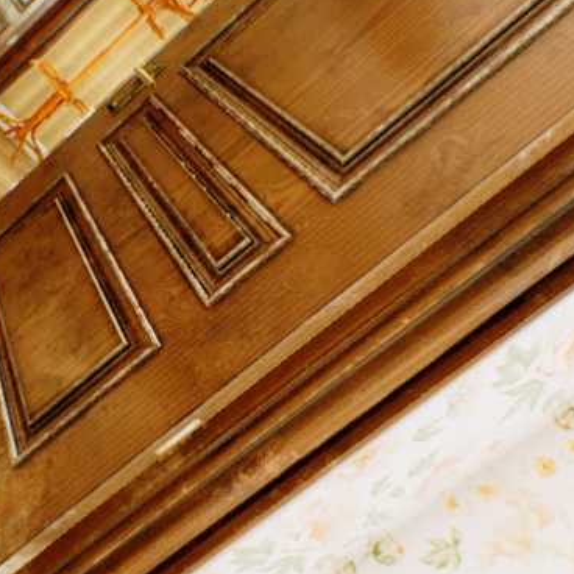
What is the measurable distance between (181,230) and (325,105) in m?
0.46

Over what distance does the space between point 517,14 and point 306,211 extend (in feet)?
1.95

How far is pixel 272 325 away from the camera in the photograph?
1038mm

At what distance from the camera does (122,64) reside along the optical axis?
498 centimetres

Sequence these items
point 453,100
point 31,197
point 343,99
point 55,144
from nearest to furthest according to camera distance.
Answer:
point 453,100
point 343,99
point 31,197
point 55,144

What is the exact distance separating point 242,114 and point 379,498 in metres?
1.13

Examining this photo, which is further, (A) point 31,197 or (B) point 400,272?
(A) point 31,197

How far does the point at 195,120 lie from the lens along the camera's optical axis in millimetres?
1487

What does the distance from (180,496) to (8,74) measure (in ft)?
15.9

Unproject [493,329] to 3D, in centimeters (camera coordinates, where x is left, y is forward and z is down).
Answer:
(-40, 108, 9)

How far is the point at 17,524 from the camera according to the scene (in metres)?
1.01

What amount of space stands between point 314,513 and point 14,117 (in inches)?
195

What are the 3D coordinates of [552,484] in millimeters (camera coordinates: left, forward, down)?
(-731, 1509, 565)

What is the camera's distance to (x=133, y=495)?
101 centimetres

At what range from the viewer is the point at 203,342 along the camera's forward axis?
42.5 inches

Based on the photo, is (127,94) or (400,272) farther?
(127,94)

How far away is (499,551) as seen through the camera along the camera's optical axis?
145 centimetres

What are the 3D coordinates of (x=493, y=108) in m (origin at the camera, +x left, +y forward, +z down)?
(-0.39, 1.11, -0.35)

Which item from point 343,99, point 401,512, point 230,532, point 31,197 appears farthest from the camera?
point 31,197

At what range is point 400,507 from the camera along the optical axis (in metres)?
1.51

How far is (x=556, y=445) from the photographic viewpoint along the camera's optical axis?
157cm

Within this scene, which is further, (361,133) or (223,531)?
(361,133)

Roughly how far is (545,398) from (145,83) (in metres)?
1.51
